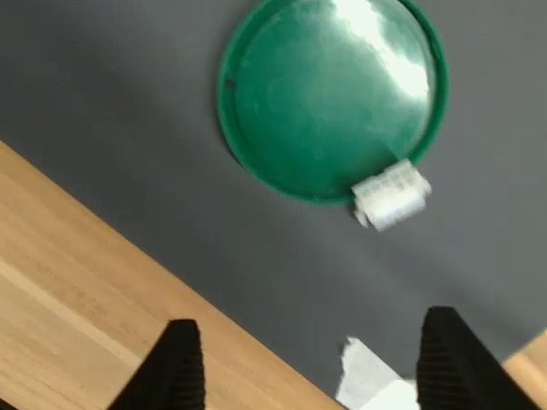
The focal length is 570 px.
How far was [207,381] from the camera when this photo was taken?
267mm

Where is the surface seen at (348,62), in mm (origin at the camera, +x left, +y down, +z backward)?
(-28, -53, -212)

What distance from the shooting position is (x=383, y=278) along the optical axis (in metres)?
0.25

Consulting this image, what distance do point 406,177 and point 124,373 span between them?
0.15 metres

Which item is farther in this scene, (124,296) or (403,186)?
(124,296)

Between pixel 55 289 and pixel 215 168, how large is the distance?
8.7 cm

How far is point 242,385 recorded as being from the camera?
0.885 ft

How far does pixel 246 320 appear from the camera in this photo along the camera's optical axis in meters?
0.26

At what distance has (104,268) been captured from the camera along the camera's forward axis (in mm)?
243

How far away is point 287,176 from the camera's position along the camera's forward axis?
0.743 feet

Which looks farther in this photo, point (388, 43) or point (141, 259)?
point (141, 259)

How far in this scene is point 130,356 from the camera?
261 mm

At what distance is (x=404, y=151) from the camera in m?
0.23

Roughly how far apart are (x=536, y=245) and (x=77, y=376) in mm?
211

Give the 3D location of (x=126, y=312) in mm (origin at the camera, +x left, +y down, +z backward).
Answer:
(64, 47, -252)

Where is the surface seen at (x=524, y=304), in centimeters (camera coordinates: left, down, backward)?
(-11.4, 4.5, -26.1)

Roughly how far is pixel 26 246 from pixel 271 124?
4.40 inches

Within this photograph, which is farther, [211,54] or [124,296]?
[124,296]

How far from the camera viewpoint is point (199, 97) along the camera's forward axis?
0.22 m

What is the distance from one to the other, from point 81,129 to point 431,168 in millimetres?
139

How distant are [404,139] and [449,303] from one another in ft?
0.27
